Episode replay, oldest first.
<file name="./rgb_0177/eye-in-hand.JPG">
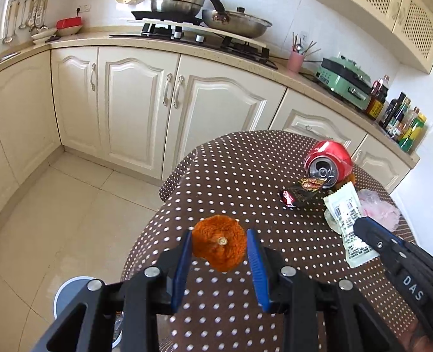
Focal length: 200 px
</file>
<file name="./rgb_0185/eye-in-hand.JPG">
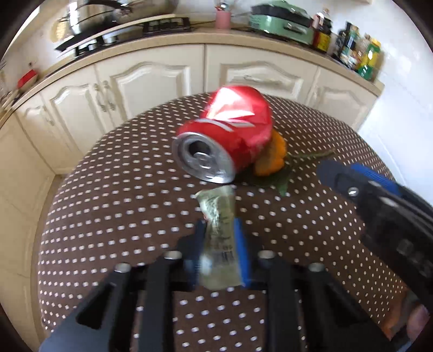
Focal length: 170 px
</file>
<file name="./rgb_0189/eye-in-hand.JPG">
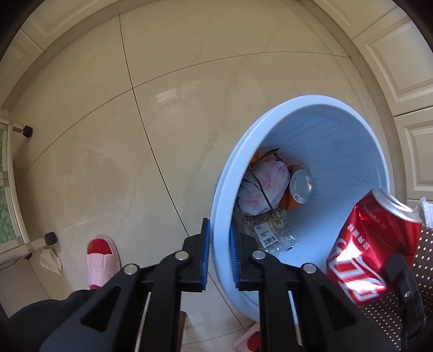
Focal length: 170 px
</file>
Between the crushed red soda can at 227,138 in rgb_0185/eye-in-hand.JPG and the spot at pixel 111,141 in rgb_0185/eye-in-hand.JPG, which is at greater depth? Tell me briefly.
Looks like the spot at pixel 111,141 in rgb_0185/eye-in-hand.JPG.
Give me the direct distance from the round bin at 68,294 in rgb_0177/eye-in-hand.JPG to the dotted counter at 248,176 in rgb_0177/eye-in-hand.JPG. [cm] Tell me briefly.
Straight line: 63 centimeters.
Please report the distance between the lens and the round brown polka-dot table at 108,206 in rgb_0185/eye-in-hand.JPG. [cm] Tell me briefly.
Looks like 13 centimeters.
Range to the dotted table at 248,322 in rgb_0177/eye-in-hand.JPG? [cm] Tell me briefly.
Around 13 centimeters.
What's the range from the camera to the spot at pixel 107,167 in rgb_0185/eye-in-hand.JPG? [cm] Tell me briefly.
It's roughly 15 centimeters from the lens.
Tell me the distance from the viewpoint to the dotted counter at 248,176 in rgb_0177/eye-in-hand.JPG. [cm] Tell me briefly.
Roughly 26 centimeters from the viewpoint.
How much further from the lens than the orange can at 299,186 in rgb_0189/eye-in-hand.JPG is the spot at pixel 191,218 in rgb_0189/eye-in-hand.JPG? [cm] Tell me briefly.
Roughly 9 centimeters.
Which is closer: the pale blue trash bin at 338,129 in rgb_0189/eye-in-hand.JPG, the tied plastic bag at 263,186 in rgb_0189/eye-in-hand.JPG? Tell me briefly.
The closer one is the pale blue trash bin.
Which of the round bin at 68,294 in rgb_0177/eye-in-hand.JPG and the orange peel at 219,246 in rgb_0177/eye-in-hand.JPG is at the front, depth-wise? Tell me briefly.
It looks like the orange peel is nearer.
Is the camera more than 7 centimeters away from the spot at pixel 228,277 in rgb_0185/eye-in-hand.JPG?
Yes
